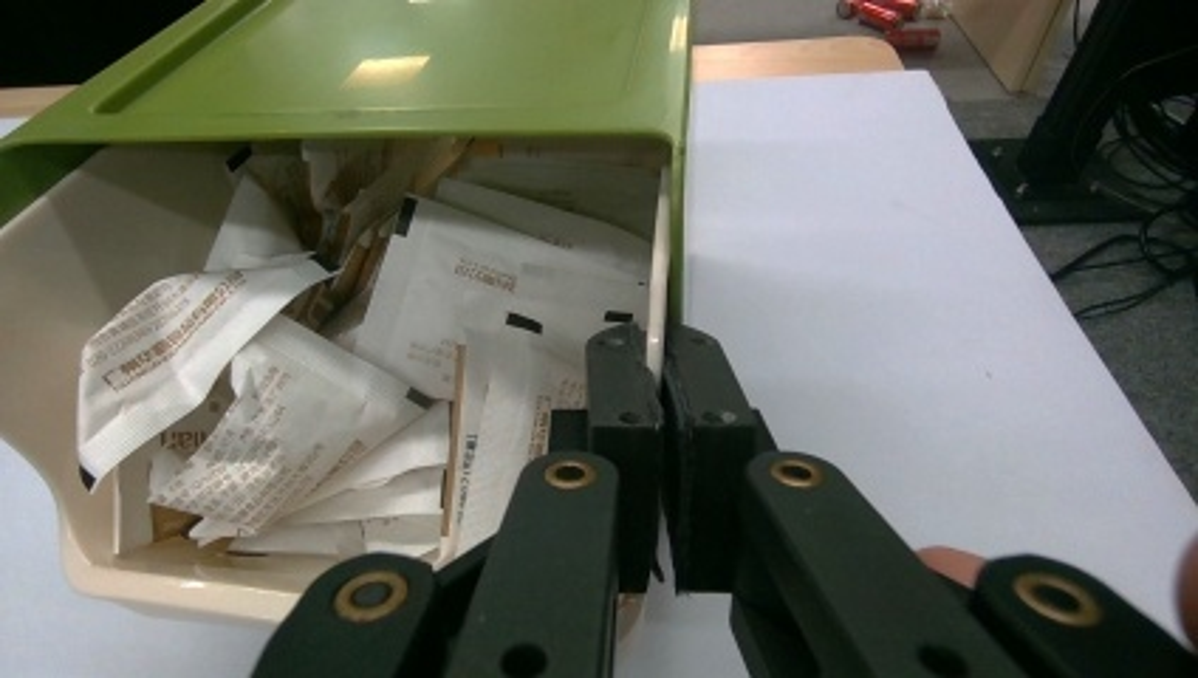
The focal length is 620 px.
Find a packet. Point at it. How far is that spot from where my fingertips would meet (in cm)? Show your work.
Where the fingertips would meet: at (646, 374), depth ~ 11.2 cm
Packet: at (323, 405), depth ~ 13.5 cm
Ahead = object depth - fingertip depth = 13.5 - 11.2 = 2.3 cm
Right of the fingertips ~ -6.9 cm
Down from the fingertips ~ 0.8 cm
Distance = sqrt(ahead**2 + right**2 + down**2) = sqrt(2.3**2 + (-6.9)**2 + 0.8**2) = 7.3 cm
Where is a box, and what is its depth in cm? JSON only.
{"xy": [546, 77], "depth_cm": 10.6}
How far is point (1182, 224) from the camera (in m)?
1.164
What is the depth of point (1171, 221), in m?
1.173
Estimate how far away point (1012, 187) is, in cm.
127.1
